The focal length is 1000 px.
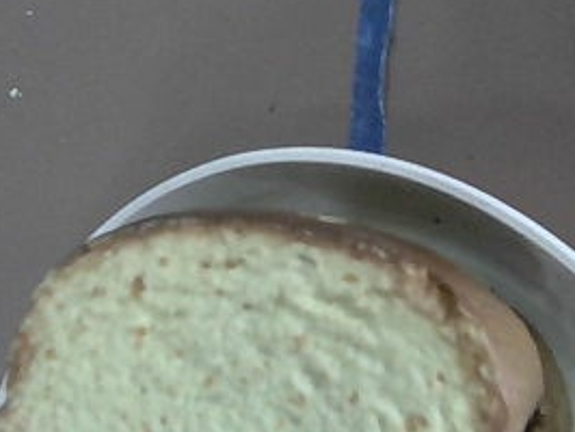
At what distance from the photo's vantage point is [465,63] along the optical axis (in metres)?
0.223

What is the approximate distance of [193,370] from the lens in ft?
0.619

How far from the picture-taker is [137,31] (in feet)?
0.917

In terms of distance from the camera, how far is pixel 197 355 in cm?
18.8

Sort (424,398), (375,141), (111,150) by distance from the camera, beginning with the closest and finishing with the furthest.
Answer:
(424,398) < (375,141) < (111,150)

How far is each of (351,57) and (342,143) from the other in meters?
0.021

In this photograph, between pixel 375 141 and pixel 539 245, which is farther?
pixel 375 141

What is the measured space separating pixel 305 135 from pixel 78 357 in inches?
3.16

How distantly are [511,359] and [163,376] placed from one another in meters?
0.065

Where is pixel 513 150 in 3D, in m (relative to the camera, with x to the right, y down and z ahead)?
(0.050, -0.015, 0.218)

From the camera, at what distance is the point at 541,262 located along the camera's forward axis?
0.198 meters

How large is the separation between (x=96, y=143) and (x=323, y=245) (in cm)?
12.8

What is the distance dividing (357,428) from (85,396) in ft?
0.191

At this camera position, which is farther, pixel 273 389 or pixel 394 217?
pixel 394 217

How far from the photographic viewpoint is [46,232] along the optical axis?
0.989ft

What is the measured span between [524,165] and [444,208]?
0.082 feet

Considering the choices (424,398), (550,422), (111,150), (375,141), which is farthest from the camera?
(111,150)

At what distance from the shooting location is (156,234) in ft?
0.644

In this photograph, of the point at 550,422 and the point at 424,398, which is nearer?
the point at 424,398

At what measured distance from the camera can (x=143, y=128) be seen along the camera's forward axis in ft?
0.915

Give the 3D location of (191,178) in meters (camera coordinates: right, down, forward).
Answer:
(-0.022, -0.009, 0.232)

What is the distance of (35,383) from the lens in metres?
0.210

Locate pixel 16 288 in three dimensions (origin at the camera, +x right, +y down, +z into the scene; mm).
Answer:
(-82, 22, 309)
